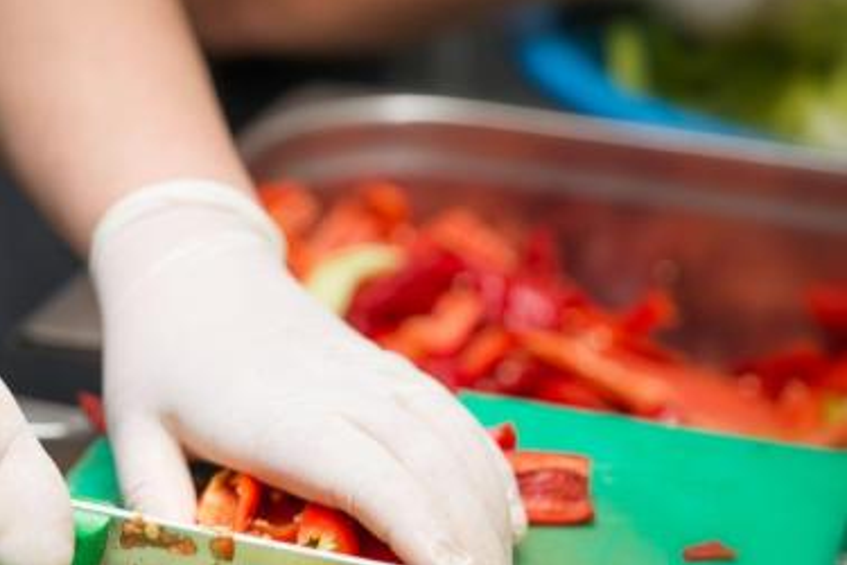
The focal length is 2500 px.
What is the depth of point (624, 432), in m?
0.90
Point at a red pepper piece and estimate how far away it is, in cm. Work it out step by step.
Pixel: (599, 371)
Edges: (522, 333), (667, 403)
Size in pixels = sqrt((667 - 522)^2 + (403 - 333)^2) = 161 px
True size: about 6.3 cm
Depth = focal length * true size / size in pixels = 2500 * 6.3 / 161 = 97.8 cm
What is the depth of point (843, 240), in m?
1.13
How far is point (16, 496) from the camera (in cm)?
72.9
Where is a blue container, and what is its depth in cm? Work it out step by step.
Pixel: (592, 82)
Edges: (518, 37), (764, 138)
Size in pixels = sqrt((764 - 518)^2 + (138 - 37)^2) = 266 px
True size: about 13.5 cm
Depth = focal length * true size / size in pixels = 2500 * 13.5 / 266 = 126.9 cm
